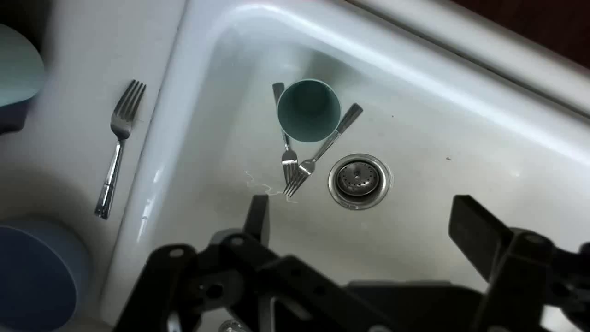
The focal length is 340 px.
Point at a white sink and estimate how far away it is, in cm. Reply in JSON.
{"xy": [428, 133], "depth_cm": 59.5}
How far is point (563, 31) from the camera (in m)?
1.069
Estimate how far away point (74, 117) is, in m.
0.433
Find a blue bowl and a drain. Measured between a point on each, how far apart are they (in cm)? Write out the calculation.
Blue bowl: pixel (37, 276), depth: about 50.5 cm
Drain: pixel (357, 179), depth: about 64.8 cm
Offset in the image plane: about 52.3 cm
Depth offset = 64.8 - 50.5 = 14.3 cm
Distance = sqrt(offset in the image plane^2 + depth offset^2) = sqrt(52.3^2 + 14.3^2) = 54.2 cm
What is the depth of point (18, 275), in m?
0.496
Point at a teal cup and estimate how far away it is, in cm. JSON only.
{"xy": [309, 110], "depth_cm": 56.1}
